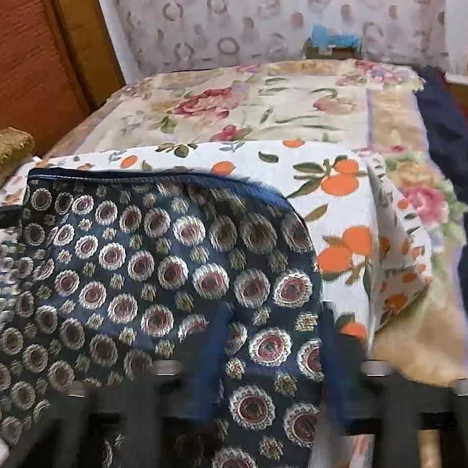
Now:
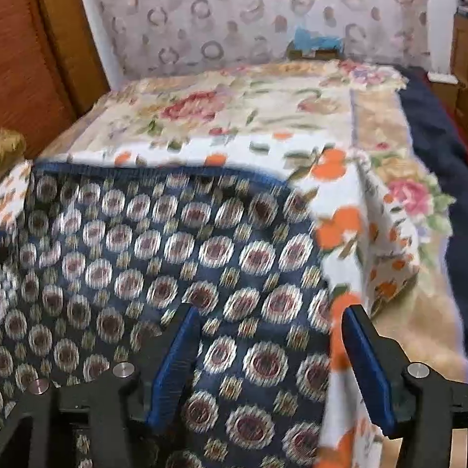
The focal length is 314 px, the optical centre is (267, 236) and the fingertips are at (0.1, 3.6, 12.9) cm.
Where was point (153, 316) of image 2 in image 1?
[147, 345]
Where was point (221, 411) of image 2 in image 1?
[207, 450]
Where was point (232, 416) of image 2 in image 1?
[217, 456]
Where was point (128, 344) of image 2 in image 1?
[122, 370]
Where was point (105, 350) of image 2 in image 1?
[100, 374]
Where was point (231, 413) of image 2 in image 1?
[216, 453]
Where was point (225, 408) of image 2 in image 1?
[211, 448]
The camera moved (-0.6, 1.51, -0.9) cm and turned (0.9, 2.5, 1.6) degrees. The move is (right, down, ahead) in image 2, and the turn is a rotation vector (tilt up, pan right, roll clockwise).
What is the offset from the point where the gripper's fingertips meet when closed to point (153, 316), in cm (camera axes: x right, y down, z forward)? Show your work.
In image 1: (147, 345)
Lens distortion: too large to triangulate
Depth by eye ≈ 14.5 cm
Right of the camera ≈ -5.7 cm
Down from the camera ≈ 4.0 cm
From the fingertips = (right, down, depth) − fingertips = (-5.7, 4.0, 14.5) − (0.1, 3.6, 12.9) = (-5.8, 0.4, 1.6) cm
Would the fingertips close on that exact spot? no
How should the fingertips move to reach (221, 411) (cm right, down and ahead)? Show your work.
In image 1: (207, 450)
Lens distortion: too large to triangulate
Depth by eye ≈ 11.1 cm
Right of the camera ≈ -1.8 cm
Down from the camera ≈ 7.0 cm
From the fingertips = (right, down, depth) − fingertips = (-1.8, 7.0, 11.1) − (0.1, 3.6, 12.9) = (-1.9, 3.4, -1.8) cm
Would the fingertips close on that exact spot? no
